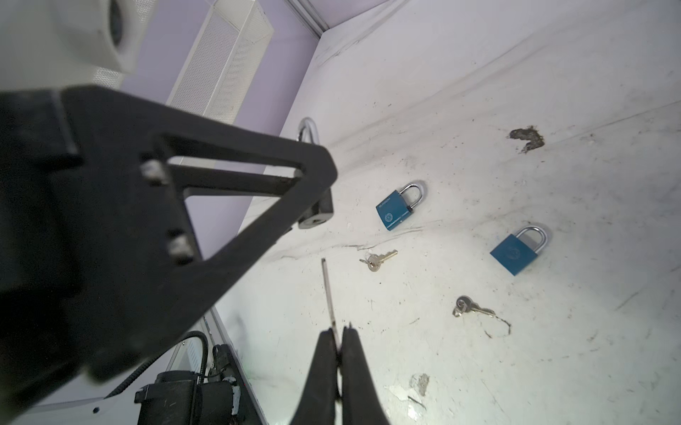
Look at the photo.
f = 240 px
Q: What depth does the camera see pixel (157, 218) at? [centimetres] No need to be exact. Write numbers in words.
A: six centimetres
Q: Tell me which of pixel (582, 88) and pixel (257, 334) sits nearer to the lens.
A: pixel (582, 88)
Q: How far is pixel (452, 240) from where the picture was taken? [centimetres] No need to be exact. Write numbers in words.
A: twenty-five centimetres
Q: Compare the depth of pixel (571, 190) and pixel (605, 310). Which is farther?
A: pixel (571, 190)
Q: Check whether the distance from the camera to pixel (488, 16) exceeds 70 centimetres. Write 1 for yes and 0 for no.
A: 0
